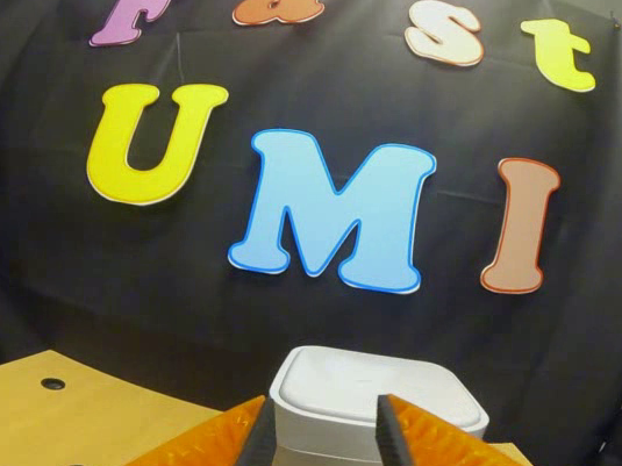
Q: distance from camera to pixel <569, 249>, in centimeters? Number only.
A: 63.6
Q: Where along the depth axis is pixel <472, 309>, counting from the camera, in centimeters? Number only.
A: 64.7
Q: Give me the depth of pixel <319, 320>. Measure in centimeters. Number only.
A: 65.1
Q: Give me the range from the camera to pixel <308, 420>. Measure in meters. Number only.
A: 0.258
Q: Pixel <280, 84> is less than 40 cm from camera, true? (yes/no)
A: No
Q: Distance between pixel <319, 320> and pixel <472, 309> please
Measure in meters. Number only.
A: 0.295
